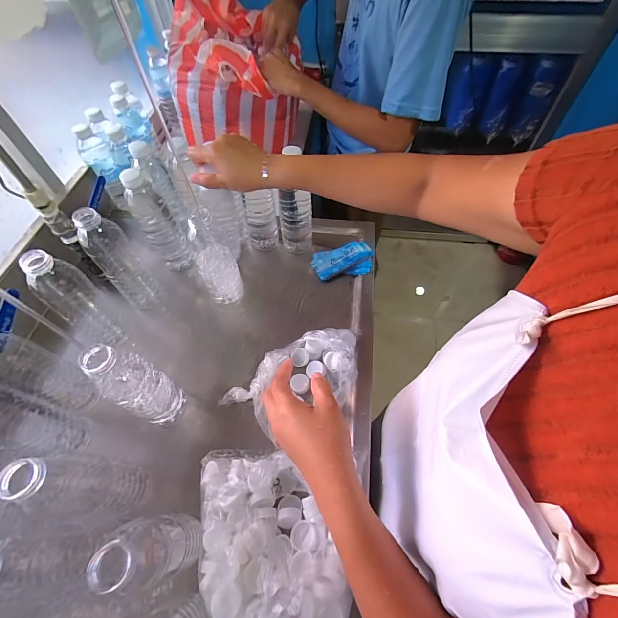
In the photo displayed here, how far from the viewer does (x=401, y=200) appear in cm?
42.8

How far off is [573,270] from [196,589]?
1.653ft

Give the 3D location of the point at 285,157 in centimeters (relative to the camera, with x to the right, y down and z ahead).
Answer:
(-3.2, -21.4, 44.8)

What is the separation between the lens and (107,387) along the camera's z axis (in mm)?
392

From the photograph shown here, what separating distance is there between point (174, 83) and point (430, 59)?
580mm

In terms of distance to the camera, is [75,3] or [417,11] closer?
[417,11]

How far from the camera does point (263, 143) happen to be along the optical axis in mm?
831

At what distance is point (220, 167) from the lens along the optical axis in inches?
17.49

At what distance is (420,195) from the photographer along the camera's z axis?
41.3 cm

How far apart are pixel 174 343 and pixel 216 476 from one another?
300mm

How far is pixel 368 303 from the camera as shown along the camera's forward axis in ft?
1.979

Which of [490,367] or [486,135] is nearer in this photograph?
[490,367]

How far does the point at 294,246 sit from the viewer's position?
66.0 cm

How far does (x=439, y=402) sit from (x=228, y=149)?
1.333 feet

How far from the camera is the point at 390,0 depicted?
0.530m

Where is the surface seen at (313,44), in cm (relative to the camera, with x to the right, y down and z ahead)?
(1.7, -93.6, 110.8)

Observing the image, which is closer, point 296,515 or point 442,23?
point 296,515

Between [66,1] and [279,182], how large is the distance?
64.3cm

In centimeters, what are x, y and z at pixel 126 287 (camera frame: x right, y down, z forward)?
(-32.5, -4.1, 58.8)

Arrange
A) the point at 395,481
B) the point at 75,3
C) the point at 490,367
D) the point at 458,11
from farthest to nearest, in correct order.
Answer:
the point at 75,3
the point at 458,11
the point at 395,481
the point at 490,367

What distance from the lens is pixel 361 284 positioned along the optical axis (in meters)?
0.618

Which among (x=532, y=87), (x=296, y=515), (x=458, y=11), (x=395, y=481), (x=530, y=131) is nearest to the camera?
(x=395, y=481)

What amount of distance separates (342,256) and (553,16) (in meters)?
1.149
